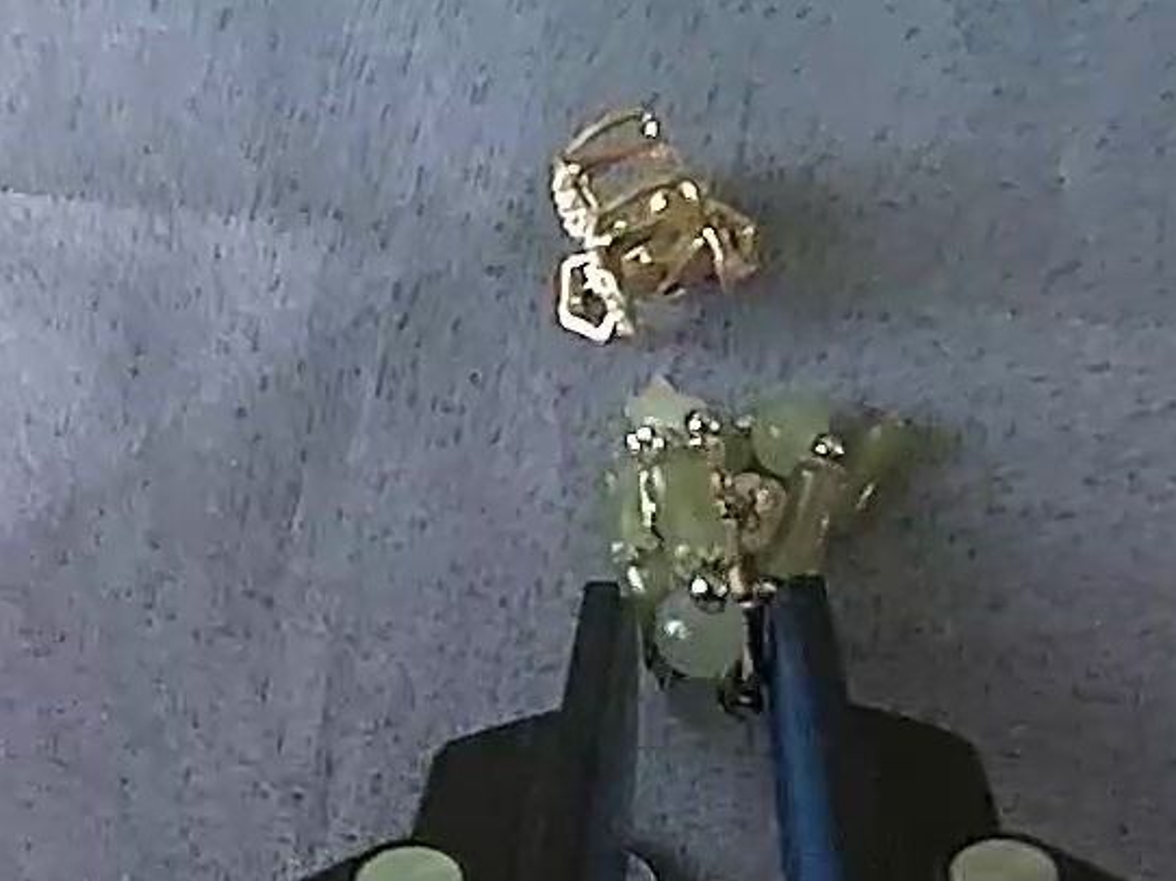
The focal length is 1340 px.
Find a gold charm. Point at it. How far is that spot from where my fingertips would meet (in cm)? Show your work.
Where the fingertips would meet: pixel (720, 651), depth ≈ 12.9 cm
Gold charm: pixel (645, 228), depth ≈ 14.0 cm
Forward = object depth - fingertip depth = 14.0 - 12.9 = 1.1 cm
Right of the fingertips ≈ -0.8 cm
Down from the fingertips ≈ -4.2 cm
Distance = sqrt(forward^2 + right^2 + down^2) = sqrt(1.1^2 + (-0.8)^2 + (-4.2)^2) = 4.4 cm
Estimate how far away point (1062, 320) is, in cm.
14.5
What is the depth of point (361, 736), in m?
0.13
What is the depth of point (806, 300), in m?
0.15
